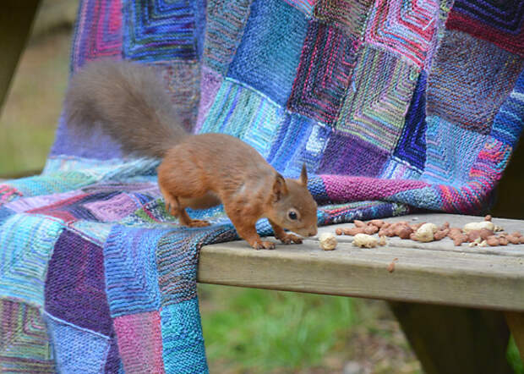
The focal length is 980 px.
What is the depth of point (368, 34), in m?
1.404
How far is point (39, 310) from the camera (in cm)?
119.4
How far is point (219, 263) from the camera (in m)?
1.087
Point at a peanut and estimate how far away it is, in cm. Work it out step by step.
Position in the image: (478, 226)
Edge pixels: (462, 228), (494, 225)
Size in pixels = √((494 − 462)² + (228 − 225)²) = 32 px
Physical size ≈ 3.7 cm
Depth = focal length × physical size / size in pixels = 980 × 3.7 / 32 = 113.3 cm
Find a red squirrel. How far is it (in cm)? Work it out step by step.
Position in the image: (189, 155)
Edge pixels: (73, 77), (314, 234)
Size in pixels = √((314 − 73)² + (234 − 77)²) = 288 px
Physical size ≈ 34.9 cm
Depth = focal length × physical size / size in pixels = 980 × 34.9 / 288 = 118.8 cm
